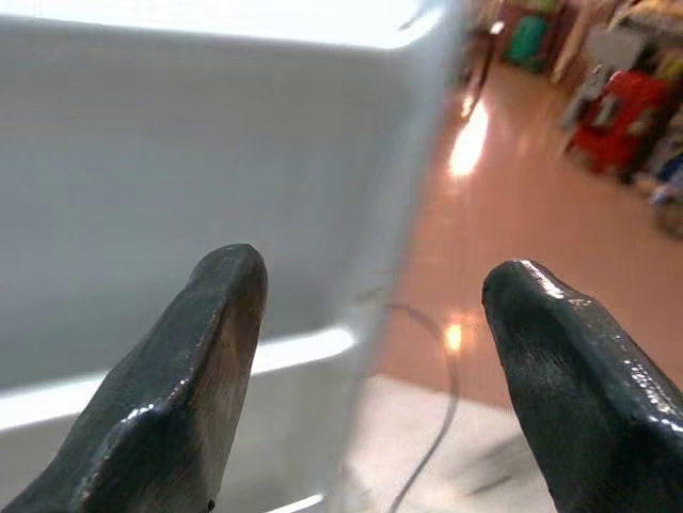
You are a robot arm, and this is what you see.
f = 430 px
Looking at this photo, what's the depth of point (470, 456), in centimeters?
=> 89.9 cm
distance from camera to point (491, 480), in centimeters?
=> 86.8 cm
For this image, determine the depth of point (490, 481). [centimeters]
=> 86.7 cm
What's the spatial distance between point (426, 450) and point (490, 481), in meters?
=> 0.136 m
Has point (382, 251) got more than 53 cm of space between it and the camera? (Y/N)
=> N
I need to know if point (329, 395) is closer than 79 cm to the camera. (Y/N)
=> Y
